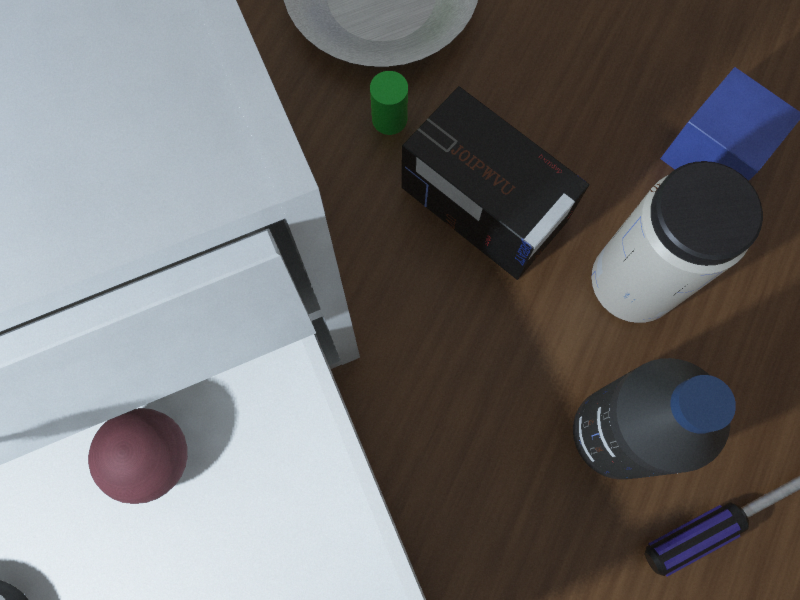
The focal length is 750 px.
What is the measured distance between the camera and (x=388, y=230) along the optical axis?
1.960 ft

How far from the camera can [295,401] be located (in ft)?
1.780

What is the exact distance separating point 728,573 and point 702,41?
434 mm

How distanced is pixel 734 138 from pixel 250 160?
0.418m

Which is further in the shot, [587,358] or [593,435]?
[587,358]

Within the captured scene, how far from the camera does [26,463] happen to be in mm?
530

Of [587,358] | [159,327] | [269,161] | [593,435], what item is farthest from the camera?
[587,358]

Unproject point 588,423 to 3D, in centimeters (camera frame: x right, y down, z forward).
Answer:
(12.9, 8.4, 51.0)

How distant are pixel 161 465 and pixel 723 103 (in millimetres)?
477

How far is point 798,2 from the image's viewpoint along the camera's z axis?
65.6 centimetres

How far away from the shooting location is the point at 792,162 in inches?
24.20

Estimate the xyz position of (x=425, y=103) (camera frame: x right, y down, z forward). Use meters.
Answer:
(0.021, -0.165, 0.628)

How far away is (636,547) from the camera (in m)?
0.533

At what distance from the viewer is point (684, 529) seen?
521mm

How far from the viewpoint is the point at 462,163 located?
0.531 metres

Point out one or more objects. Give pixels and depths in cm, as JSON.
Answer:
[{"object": "block", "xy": [735, 127], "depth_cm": 55.4}, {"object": "ball", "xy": [138, 456], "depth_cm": 47.1}]

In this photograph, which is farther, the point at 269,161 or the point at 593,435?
the point at 593,435

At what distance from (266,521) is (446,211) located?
264mm
